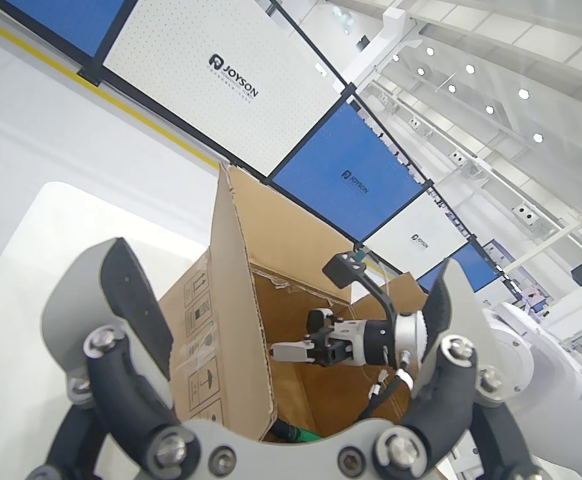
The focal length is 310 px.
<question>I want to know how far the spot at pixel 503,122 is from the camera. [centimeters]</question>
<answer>607.2 centimeters</answer>
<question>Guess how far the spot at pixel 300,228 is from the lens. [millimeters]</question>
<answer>498 millimeters</answer>
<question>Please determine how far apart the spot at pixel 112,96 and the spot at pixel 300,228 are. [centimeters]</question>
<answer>228.2 centimeters</answer>
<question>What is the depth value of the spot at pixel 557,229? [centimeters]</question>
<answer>538.2 centimeters</answer>
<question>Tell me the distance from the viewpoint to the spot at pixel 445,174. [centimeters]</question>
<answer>624.7 centimeters</answer>
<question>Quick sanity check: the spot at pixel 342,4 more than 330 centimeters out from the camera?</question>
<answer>Yep</answer>
